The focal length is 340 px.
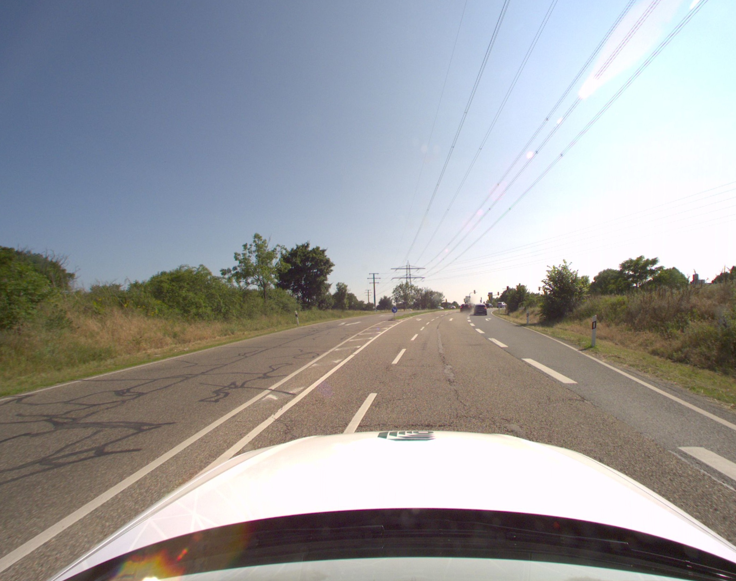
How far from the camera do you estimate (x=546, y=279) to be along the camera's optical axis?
2521 cm

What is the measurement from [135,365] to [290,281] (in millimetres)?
32920

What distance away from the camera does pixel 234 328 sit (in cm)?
2031

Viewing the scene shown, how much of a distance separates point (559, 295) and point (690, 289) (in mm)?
12417

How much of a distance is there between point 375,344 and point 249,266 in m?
18.0

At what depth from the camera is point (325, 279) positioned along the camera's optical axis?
40237 millimetres

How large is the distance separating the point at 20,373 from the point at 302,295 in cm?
3251

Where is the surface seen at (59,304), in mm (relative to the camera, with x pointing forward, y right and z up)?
(13730, -11233, -527)

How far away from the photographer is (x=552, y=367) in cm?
759

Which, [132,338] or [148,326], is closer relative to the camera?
[132,338]

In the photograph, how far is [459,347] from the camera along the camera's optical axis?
11.8m

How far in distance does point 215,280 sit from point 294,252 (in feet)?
58.8

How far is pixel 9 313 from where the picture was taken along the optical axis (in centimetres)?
1080

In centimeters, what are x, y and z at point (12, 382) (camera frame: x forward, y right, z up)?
(832, -783, -203)

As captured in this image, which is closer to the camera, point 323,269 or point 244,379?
point 244,379

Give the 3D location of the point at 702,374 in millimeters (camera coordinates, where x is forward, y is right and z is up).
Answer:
(6837, 7473, -1840)

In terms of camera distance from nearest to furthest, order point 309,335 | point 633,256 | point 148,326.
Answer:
point 148,326
point 309,335
point 633,256

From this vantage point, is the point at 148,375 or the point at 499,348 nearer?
the point at 148,375

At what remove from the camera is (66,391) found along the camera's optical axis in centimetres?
693

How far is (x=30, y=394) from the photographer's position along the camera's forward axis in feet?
22.4

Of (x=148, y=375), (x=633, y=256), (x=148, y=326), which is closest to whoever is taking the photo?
(x=148, y=375)

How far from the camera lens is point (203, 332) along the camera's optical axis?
59.7ft

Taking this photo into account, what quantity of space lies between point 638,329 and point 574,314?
9081mm
